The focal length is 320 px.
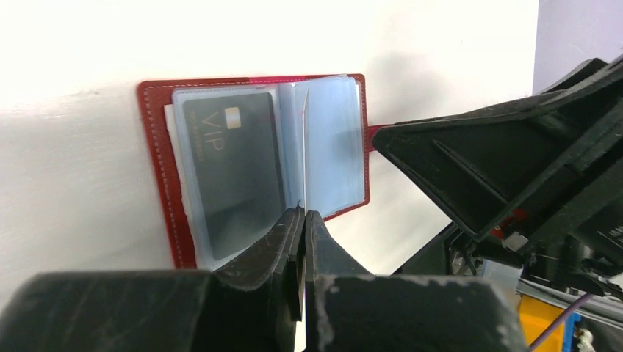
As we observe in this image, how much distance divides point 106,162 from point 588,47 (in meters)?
0.701

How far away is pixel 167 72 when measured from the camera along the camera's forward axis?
0.151 meters

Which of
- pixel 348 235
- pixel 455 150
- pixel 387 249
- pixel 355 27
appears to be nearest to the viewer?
pixel 455 150

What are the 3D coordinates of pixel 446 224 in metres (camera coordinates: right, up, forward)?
(0.163, -0.056, 0.397)

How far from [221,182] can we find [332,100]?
0.095 meters

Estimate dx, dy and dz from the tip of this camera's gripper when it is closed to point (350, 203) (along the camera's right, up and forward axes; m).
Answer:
(0.031, -0.002, 0.093)

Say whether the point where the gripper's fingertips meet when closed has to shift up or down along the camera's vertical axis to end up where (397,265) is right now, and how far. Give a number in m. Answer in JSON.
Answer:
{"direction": "down", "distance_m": 0.071}

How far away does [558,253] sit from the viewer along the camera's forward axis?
14.01 inches

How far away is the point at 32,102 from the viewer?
11.9 cm

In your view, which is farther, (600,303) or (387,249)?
(600,303)

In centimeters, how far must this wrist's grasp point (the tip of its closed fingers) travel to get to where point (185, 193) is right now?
6.4

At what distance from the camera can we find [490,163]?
0.161m

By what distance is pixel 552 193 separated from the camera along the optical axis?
145mm

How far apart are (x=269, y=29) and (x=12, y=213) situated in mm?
149

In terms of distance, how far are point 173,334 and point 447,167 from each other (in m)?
0.168

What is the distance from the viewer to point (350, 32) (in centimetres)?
23.1

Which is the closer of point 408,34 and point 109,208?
point 109,208

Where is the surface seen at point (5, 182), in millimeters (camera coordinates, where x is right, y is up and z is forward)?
(-115, -1, 117)

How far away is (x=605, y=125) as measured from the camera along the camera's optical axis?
0.420 ft

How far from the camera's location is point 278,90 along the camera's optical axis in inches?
7.34

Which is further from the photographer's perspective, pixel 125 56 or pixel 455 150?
pixel 455 150

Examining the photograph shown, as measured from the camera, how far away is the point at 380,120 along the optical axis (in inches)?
10.63

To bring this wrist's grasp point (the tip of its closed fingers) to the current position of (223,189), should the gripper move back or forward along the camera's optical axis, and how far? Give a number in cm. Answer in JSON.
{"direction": "forward", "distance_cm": 2.3}

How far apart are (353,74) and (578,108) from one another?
141 millimetres

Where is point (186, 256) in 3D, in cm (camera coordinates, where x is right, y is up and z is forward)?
(-6.8, -4.1, 16.8)

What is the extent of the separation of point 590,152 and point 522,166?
2.6 cm

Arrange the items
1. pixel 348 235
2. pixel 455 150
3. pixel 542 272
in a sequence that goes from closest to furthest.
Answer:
pixel 455 150 < pixel 348 235 < pixel 542 272
